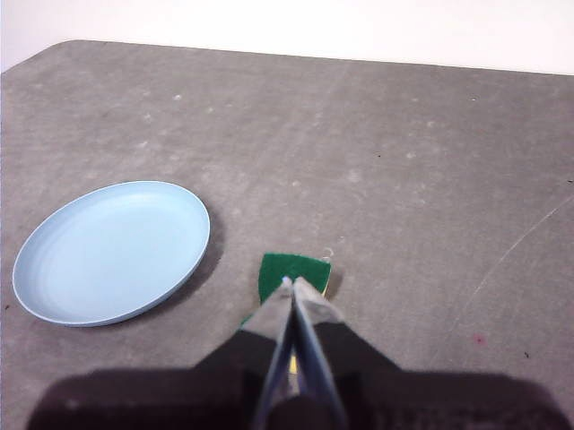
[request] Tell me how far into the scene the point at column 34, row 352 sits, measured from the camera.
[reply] 370 mm
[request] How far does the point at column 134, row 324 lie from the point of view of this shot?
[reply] 384 mm
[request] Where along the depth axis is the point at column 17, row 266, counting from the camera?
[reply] 416 mm
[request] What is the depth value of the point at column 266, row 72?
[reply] 754 mm
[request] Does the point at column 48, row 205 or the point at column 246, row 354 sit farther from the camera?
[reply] The point at column 48, row 205
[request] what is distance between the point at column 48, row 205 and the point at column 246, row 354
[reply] 530 mm
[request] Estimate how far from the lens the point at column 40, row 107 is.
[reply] 713 mm
